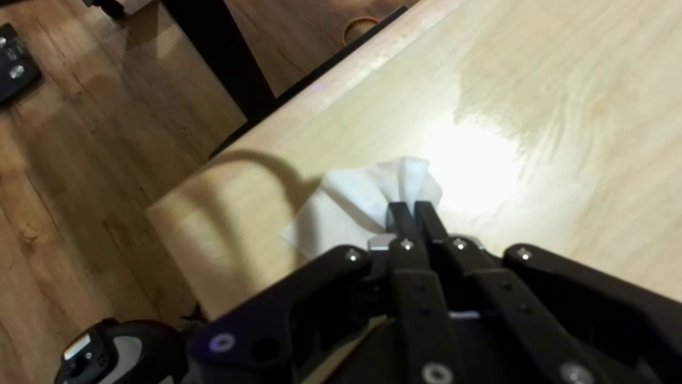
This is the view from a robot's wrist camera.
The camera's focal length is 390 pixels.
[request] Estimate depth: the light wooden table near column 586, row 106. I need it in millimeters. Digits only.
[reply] 182
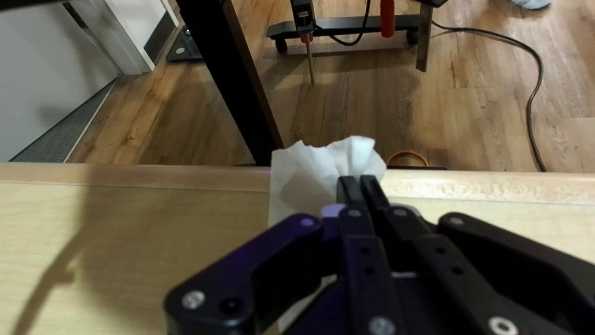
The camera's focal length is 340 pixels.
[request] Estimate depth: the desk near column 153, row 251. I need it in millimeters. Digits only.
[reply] 185
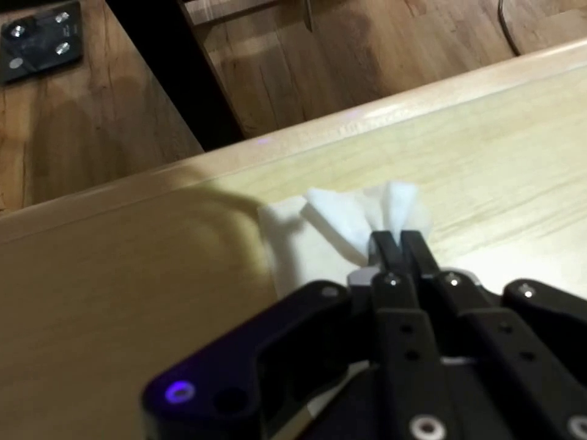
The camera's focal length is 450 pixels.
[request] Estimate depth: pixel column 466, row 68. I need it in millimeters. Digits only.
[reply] 1166
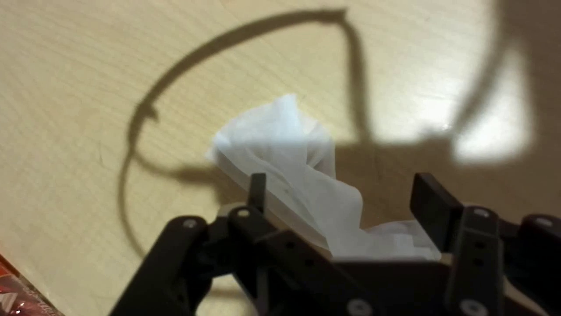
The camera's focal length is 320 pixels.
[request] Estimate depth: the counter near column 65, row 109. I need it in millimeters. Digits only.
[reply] 261
